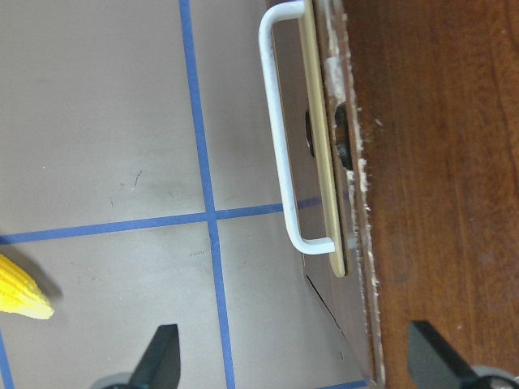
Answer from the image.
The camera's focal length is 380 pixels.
how far to the corn from the fingertips
A rough figure will do.
Answer:
The corn sits 32 cm from the gripper's fingertips.
left or right for the white handle
Answer:
With respect to the fingers, the white handle is located on the right.
Advance the TCP 6.5 cm along its approach direction: would it remain short of the white handle?
Answer:
yes
